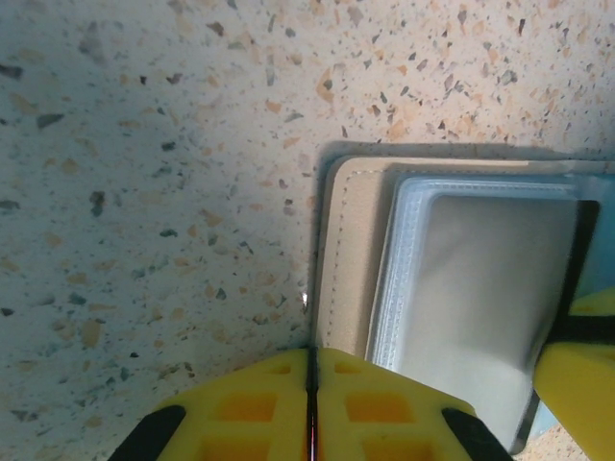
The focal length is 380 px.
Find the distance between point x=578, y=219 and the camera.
Close to 107 millimetres.
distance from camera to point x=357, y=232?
87 millimetres or so.
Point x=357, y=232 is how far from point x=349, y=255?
Somewhere around 6 millimetres.
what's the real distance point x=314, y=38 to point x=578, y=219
92 millimetres
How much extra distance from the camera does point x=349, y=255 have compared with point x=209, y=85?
Roughly 23 millimetres farther from the camera.
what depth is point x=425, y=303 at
Somewhere near 97 millimetres.
